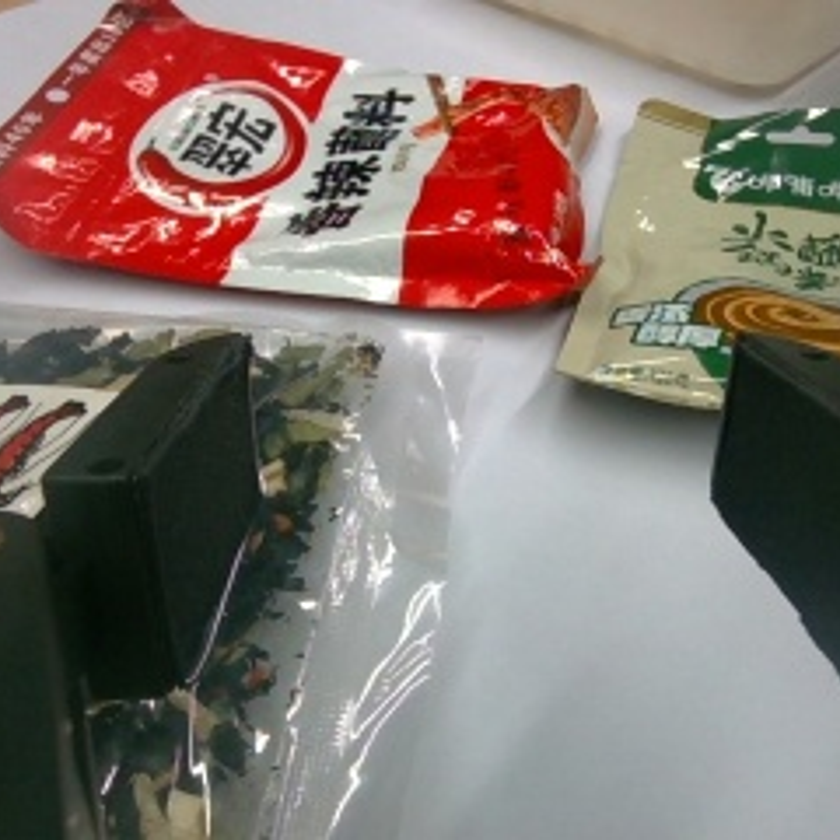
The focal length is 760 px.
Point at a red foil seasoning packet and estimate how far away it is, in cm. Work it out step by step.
Location: (211, 159)
Edge pixels: (19, 110), (582, 226)
Size in the image = sqrt((582 - 19)^2 + (226 - 110)^2) = 575 px
True size ≈ 21.3 cm
Distance from the camera = focal length * true size / size in the image = 760 * 21.3 / 575 = 28.2 cm
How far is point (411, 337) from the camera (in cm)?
23.5
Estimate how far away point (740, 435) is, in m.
0.101
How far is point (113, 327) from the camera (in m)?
0.218
